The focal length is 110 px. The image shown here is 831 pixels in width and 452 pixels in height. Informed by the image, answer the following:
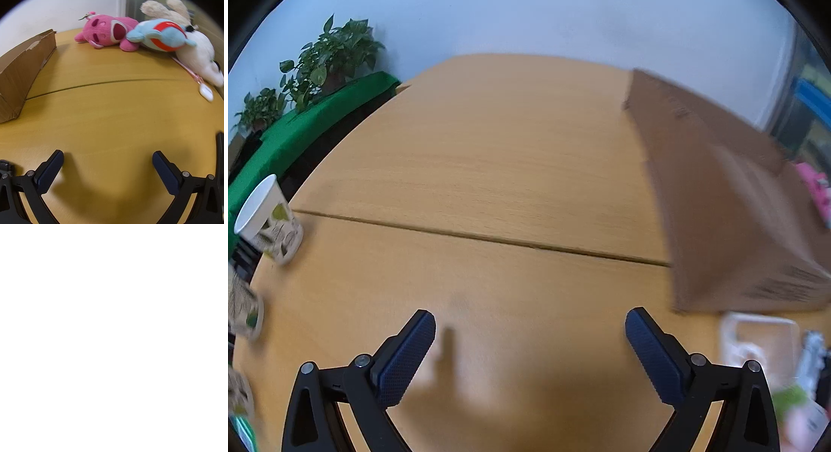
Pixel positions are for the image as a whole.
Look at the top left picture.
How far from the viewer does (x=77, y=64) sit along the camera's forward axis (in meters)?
0.222

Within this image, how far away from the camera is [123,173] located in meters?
0.101

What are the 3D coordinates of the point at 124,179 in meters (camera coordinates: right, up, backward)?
(0.015, -0.072, -0.097)

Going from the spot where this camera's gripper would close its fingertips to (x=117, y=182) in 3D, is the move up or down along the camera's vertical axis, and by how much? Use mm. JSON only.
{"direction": "down", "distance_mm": 31}

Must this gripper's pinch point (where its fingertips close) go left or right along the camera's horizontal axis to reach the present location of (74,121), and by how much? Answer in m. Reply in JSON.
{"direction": "left", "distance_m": 0.046}

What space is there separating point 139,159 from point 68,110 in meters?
0.116

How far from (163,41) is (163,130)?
194 mm

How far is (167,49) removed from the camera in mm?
199

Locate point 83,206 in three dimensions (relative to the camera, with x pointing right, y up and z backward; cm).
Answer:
(-2.9, -10.0, -7.5)

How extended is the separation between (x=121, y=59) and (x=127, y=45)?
63 mm

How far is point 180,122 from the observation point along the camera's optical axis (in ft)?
0.464

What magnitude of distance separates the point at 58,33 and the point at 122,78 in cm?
76.4

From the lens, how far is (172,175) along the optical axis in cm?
6.3

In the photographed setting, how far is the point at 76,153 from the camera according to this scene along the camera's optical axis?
0.365 ft

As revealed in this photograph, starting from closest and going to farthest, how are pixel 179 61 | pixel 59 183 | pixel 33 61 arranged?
pixel 59 183
pixel 33 61
pixel 179 61

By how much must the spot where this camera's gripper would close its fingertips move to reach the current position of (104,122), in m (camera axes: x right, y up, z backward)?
(-0.005, 0.031, -0.010)

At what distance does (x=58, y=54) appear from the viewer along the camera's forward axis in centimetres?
27.2

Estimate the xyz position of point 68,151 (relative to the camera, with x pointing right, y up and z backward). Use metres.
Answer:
(-0.051, -0.046, -0.112)

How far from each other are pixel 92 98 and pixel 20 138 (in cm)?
13.3

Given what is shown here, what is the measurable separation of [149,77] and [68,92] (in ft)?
0.519

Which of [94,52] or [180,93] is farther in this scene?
[94,52]

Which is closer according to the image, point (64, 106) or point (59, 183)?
point (59, 183)

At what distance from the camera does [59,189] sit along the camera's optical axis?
84mm

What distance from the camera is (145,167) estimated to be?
0.343 ft

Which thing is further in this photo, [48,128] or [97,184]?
[48,128]

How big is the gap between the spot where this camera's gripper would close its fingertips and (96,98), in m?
0.075

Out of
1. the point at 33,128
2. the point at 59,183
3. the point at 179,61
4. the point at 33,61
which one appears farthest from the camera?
the point at 179,61
